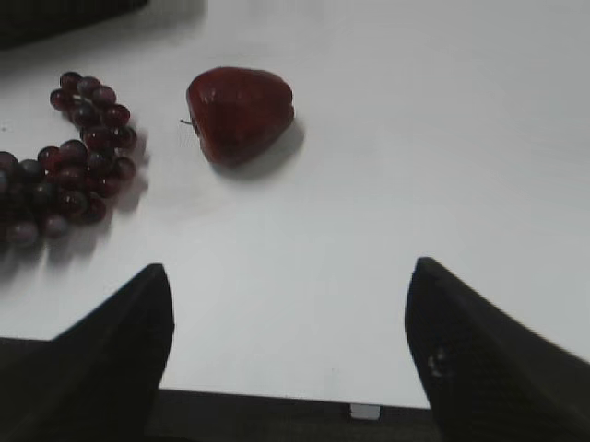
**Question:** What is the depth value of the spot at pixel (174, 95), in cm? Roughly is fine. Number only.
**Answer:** 40

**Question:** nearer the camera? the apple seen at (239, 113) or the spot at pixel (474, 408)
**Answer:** spot at pixel (474, 408)

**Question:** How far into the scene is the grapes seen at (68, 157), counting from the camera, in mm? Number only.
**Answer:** 314

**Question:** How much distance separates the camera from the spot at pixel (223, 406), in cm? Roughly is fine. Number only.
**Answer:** 29

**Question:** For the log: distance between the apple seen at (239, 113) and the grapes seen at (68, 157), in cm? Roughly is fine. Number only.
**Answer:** 12

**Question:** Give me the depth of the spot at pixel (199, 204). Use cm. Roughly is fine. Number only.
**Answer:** 35

